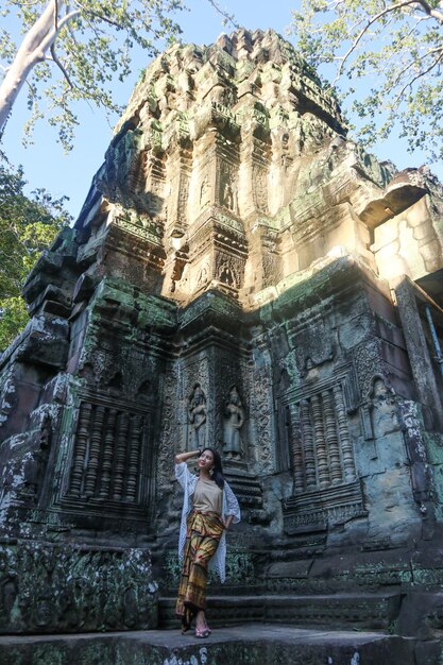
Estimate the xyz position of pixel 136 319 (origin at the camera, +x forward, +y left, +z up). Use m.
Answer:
(6.70, 1.18, 0.18)

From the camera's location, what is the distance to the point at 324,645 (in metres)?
2.53

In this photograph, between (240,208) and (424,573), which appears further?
(240,208)

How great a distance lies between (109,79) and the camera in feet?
48.0

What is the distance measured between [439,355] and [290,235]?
3038 mm

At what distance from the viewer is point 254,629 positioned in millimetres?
3559

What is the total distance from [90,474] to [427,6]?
11261 millimetres

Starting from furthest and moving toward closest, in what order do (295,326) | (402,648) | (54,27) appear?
(54,27), (295,326), (402,648)

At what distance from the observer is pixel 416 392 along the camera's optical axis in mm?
5172

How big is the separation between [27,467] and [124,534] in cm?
138

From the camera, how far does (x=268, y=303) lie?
6699 millimetres

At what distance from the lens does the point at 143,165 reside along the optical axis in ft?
32.8

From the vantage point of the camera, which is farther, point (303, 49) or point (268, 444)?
point (303, 49)

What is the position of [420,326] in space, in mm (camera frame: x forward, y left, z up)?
(5559, -2286, 67)

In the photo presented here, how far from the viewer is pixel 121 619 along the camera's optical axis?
11.7 feet

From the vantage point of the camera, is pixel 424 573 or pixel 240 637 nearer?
pixel 240 637

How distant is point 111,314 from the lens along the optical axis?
651 centimetres

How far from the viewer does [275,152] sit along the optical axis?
9430mm

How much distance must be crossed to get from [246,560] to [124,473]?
5.92 ft

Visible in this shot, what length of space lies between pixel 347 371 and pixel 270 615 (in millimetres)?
2536

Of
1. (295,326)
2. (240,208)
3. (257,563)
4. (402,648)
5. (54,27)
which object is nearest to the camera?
(402,648)

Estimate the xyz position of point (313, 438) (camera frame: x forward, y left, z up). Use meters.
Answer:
(5.47, -1.05, -1.20)

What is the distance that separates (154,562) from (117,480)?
112 cm
